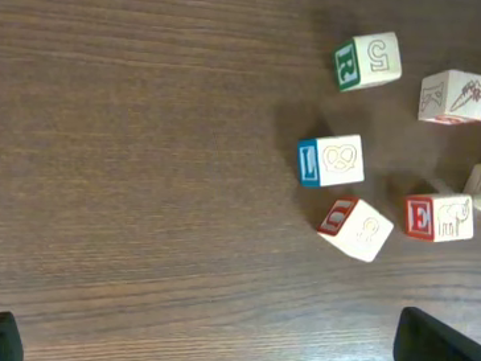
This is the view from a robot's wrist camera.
**Question:** For horizontal centring in the photo, must the red-faced block near <419, 202> travel left or right?
1. left
2. right
**Answer:** 1. left

**Question:** Robot gripper question: is the green-faced block near <346, 53> more than 5.2 inches from the fingertips in a straight line?
1. Yes
2. No
**Answer:** 1. Yes

**Question:** To land on the green-faced block near <346, 53>, should the red-faced block near <419, 202> move up or down on screen?
1. down
2. up
**Answer:** 2. up

